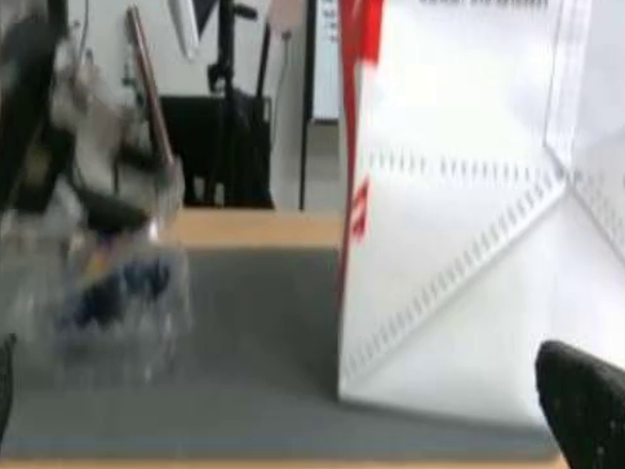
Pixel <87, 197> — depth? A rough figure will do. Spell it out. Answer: three hundred twelve millimetres
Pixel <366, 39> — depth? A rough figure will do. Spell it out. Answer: three hundred fifteen millimetres
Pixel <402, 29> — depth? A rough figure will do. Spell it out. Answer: three hundred twelve millimetres
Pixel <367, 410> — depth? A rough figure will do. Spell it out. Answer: three hundred thirty-five millimetres
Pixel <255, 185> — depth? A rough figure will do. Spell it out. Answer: two thousand two hundred thirty-five millimetres
